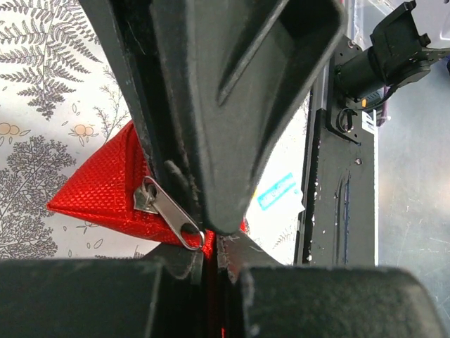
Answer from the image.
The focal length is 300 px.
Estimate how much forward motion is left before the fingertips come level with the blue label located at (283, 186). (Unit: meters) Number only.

0.135

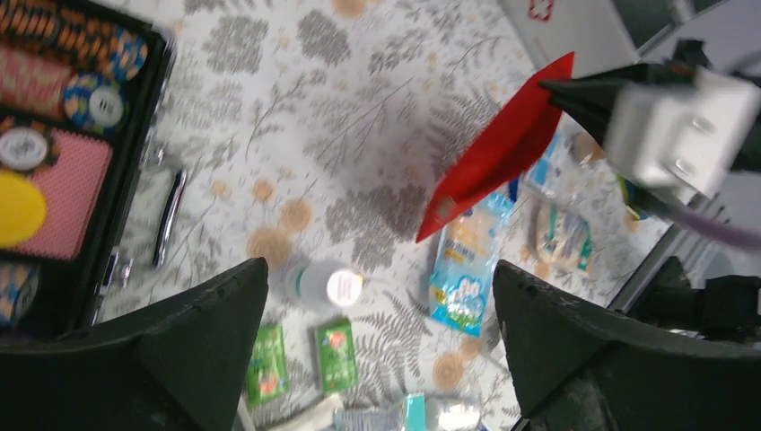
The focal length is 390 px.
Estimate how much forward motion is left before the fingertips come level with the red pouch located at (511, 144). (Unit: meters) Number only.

0.170

